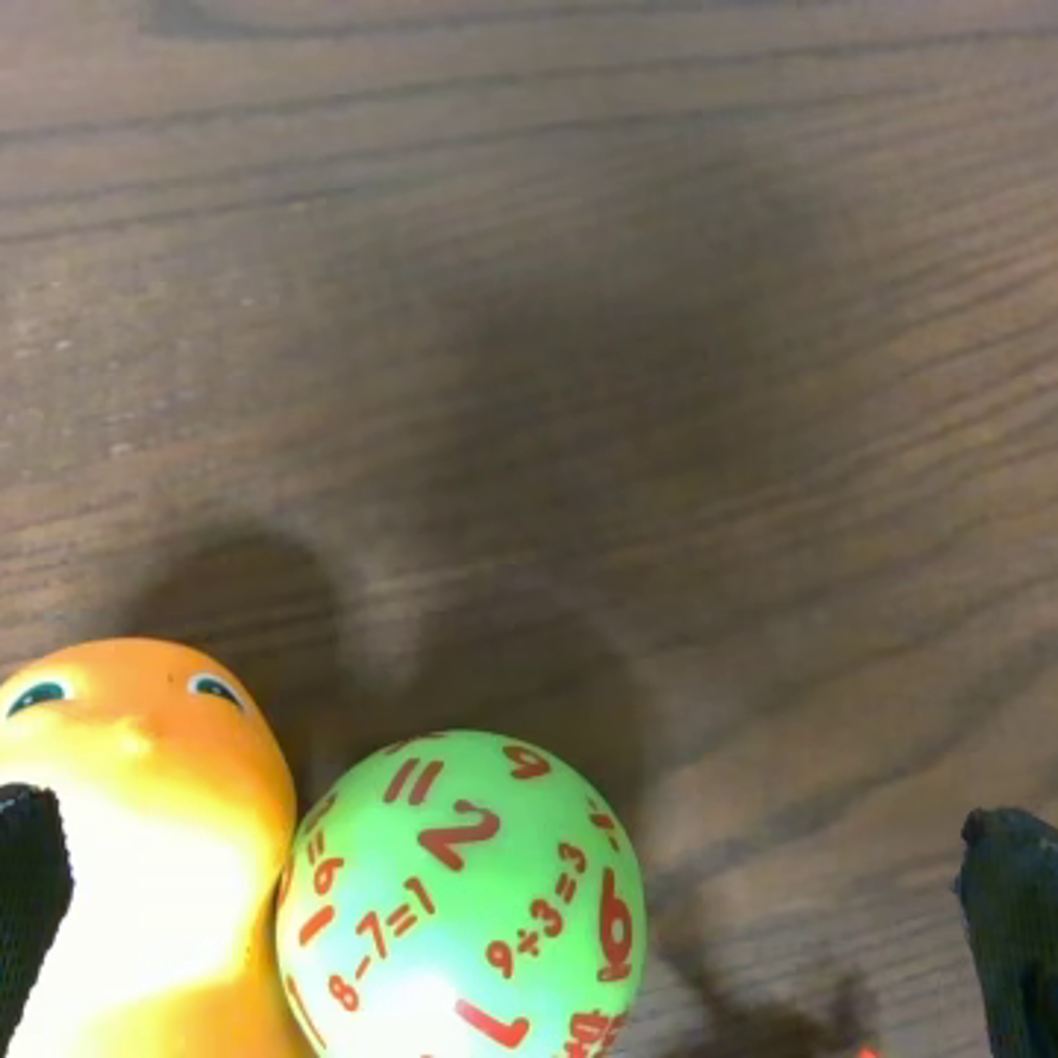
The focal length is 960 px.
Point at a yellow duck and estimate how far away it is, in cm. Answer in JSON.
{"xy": [124, 724], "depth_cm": 15.6}
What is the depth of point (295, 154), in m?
0.252
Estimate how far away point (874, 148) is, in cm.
25.1
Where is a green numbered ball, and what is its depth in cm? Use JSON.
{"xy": [459, 883], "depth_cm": 14.7}
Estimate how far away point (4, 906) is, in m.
0.086
